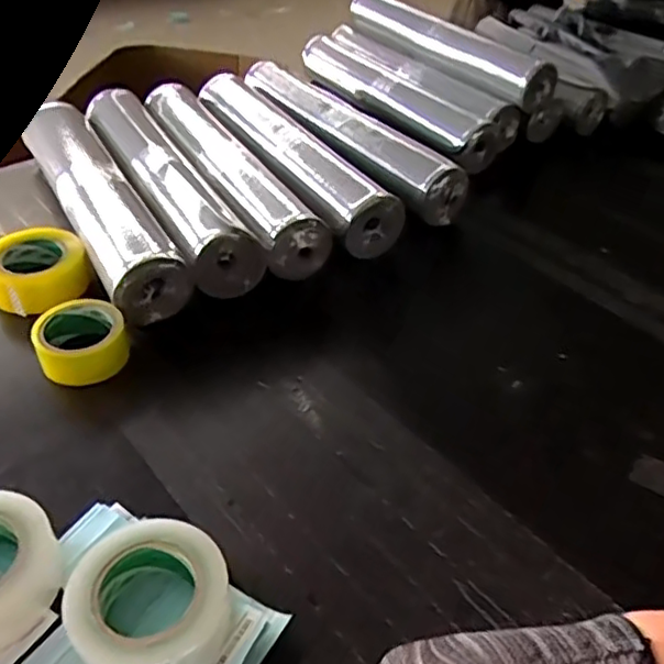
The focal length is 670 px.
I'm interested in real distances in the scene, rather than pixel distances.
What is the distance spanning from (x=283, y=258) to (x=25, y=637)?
51.6cm

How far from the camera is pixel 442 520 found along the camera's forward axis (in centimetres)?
63.0

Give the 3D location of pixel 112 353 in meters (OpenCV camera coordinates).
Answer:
(-0.247, 0.024, 0.751)

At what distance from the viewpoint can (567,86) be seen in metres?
1.314

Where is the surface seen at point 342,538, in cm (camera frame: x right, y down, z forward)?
(1.0, 19.0, 61.5)

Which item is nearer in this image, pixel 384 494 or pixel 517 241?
pixel 384 494

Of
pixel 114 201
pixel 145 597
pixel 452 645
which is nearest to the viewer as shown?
pixel 452 645

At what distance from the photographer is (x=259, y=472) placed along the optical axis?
2.200ft

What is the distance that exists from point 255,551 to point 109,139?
0.737m

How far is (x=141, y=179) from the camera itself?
965mm

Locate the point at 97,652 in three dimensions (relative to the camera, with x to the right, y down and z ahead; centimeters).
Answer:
(-17.3, 23.6, 49.1)

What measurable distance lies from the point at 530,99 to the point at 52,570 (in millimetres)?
1077

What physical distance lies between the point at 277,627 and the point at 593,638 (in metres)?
0.312

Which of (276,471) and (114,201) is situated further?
(114,201)

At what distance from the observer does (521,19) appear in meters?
1.734

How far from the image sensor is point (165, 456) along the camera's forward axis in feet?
2.226

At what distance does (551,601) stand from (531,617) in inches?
1.05

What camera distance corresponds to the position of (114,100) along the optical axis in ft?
3.615

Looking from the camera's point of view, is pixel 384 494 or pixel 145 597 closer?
pixel 145 597

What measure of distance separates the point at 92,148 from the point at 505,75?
0.755 metres

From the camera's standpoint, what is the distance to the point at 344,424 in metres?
0.724

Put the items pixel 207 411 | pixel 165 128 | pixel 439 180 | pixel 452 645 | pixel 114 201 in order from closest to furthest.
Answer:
pixel 452 645 → pixel 207 411 → pixel 114 201 → pixel 439 180 → pixel 165 128

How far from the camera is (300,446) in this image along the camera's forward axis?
69.7 centimetres
